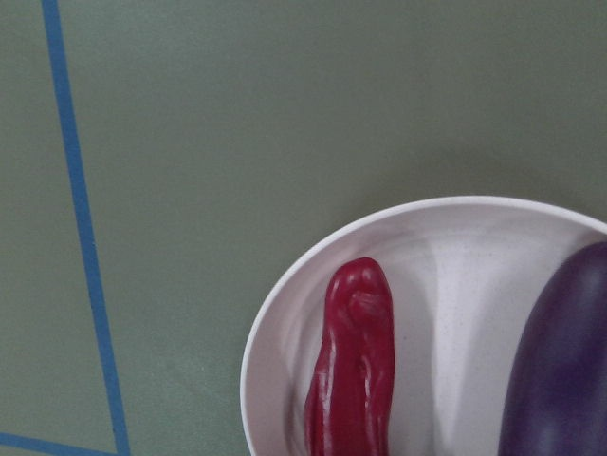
**Question:** Q: distance between the surface at (126,256) and the chili at (356,371)?
**Answer:** 14cm

**Question:** Need depth of the surface at (221,382) from the camera.
**Answer:** 25cm

**Question:** Any idea how far the surface at (508,19) is from the surface at (82,390)?
**Answer:** 31cm

**Question:** For the chili at (356,371) and the surface at (187,347), whose distance to the camera is larger?
**Answer:** the surface at (187,347)

**Question:** The surface at (543,150) from the surface at (187,347), distance?
**Answer:** 20cm

**Question:** Can you tell how far the surface at (82,390) is from the camera?
**Answer:** 28cm

**Question:** Please estimate how far the surface at (221,382) lies from the surface at (512,429).
**Answer:** 15cm

